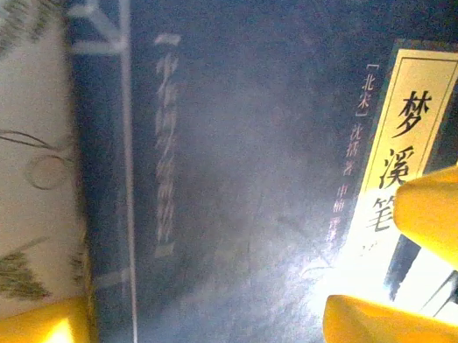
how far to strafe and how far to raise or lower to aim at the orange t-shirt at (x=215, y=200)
I can't see the orange t-shirt here.
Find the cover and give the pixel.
(x=253, y=150)
